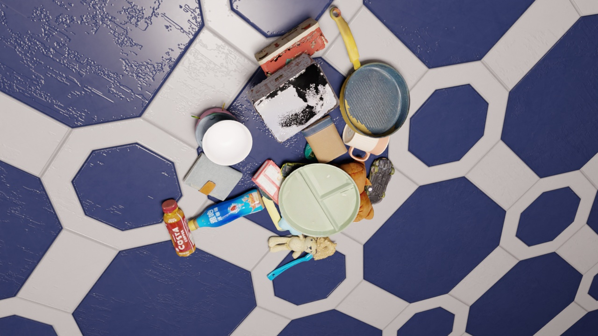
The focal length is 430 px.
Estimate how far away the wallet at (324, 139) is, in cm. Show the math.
Endpoints: (315, 122), (334, 159)
Physical size ≈ 11.4 cm
Apparent size = √((334 − 315)² + (159 − 122)²) = 42 px
Depth = focal length × physical size ÷ apparent size = 430 × 11.4 ÷ 42 = 116.7 cm
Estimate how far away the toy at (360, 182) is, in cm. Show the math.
Endpoints: (351, 162), (367, 219)
Physical size ≈ 17.8 cm
Apparent size = √((367 − 351)² + (219 − 162)²) = 59 px
Depth = focal length × physical size ÷ apparent size = 430 × 17.8 ÷ 59 = 129.7 cm
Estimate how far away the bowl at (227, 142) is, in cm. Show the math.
Endpoints: (201, 142), (252, 142)
Physical size ≈ 12.4 cm
Apparent size = 252 − 201 = 51 px
Depth = focal length × physical size ÷ apparent size = 430 × 12.4 ÷ 51 = 104.5 cm
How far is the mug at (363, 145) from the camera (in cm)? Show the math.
Endpoints: (342, 134), (387, 147)
Physical size ≈ 13.0 cm
Apparent size = √((387 − 342)² + (147 − 134)²) = 47 px
Depth = focal length × physical size ÷ apparent size = 430 × 13.0 ÷ 47 = 118.9 cm
